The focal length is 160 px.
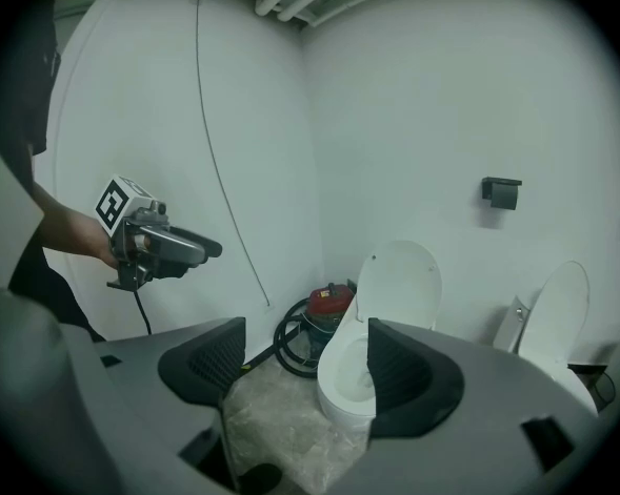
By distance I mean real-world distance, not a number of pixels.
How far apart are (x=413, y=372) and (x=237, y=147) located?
3.078 feet

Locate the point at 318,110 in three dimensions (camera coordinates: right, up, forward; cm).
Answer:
(7.5, 105.5, 99.2)

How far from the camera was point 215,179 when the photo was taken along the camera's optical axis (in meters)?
0.628

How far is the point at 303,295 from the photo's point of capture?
121.5cm

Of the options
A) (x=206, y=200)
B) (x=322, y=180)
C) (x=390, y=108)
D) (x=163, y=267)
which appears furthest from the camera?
(x=322, y=180)

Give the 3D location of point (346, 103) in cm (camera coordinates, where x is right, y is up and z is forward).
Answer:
(26.4, 98.7, 84.8)

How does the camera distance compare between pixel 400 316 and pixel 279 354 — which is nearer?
pixel 400 316

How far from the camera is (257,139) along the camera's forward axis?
29.65 inches

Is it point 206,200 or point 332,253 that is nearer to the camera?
point 206,200

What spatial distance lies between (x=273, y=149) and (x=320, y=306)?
0.994m

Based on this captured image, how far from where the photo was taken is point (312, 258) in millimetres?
1244

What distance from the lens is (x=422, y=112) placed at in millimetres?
605

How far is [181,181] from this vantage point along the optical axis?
518 millimetres

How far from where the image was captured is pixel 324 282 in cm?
138.7

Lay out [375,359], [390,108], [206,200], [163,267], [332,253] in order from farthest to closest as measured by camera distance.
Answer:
[332,253] > [390,108] > [206,200] > [163,267] > [375,359]

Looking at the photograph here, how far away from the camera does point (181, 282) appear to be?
566mm

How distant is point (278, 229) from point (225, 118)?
684 mm

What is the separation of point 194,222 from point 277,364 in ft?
3.238

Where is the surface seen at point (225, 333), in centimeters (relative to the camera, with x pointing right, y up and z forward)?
(-4.1, -4.3, 6.7)

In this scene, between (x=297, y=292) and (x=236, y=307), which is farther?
(x=297, y=292)

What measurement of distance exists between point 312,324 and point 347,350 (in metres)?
0.380

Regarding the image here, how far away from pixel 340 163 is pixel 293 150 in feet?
1.109

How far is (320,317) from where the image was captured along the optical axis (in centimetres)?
91.2
